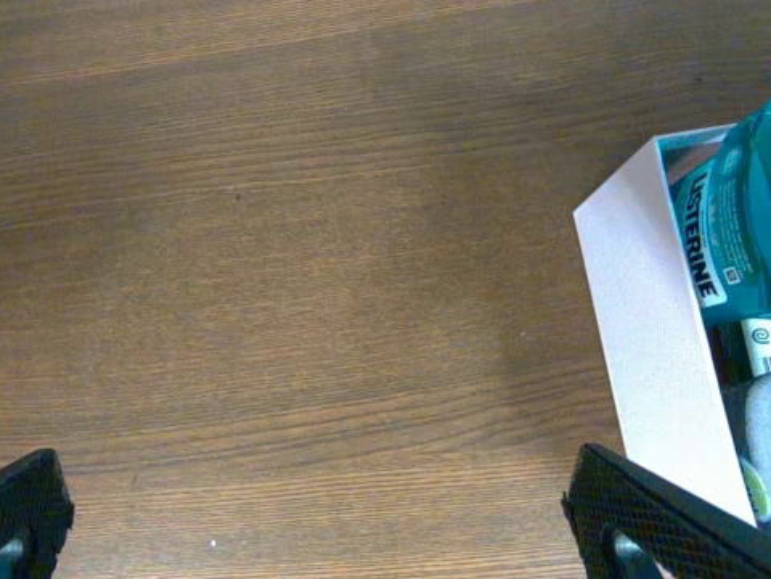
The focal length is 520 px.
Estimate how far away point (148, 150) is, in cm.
35.2
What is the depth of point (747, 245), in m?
0.184
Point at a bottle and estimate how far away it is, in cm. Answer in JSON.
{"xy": [755, 200], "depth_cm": 18.0}
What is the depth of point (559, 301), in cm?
30.1
